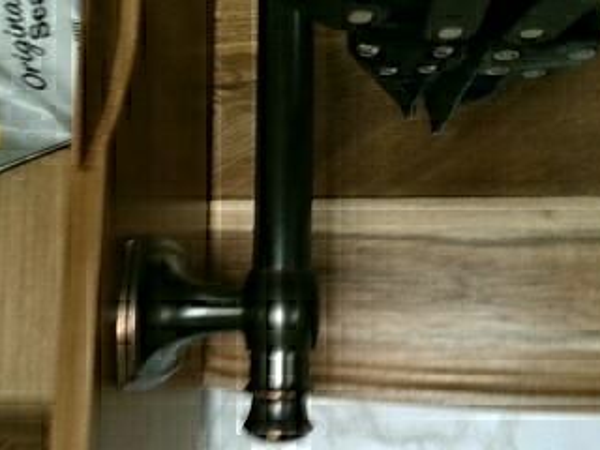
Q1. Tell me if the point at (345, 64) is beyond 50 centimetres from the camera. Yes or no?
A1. no

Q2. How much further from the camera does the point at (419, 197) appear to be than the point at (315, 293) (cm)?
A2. 5.8 centimetres

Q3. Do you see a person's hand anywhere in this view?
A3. No

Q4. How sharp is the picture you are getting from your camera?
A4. It is somewhat blurry, with soft edges and smeared detail.

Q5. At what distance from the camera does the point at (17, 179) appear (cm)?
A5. 28.4 centimetres

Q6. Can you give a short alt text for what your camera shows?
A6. Dark metal bar mounted beside wooden surfaces

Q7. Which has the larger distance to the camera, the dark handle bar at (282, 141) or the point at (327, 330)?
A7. the point at (327, 330)

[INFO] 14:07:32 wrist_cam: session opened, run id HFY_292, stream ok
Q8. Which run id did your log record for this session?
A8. HFY_292

